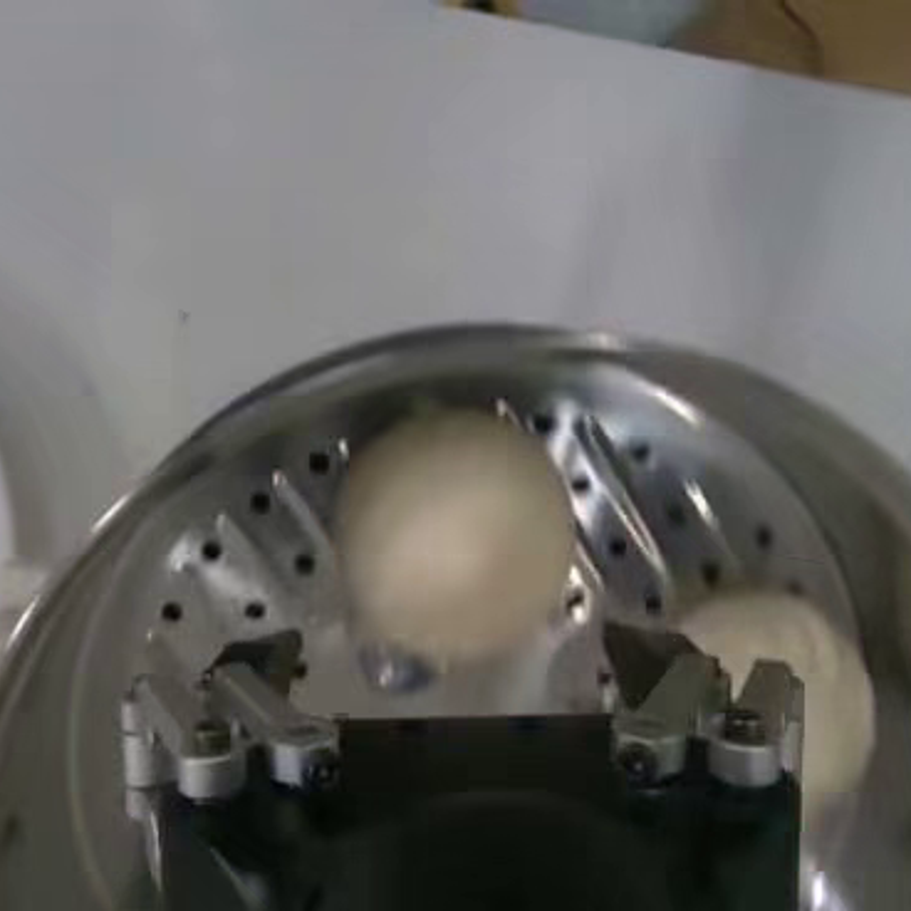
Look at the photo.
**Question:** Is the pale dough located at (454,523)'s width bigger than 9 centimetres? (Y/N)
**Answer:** N

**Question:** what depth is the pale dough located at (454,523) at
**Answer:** Relative to the camera, the pale dough located at (454,523) sits at a depth of 0.219 metres.

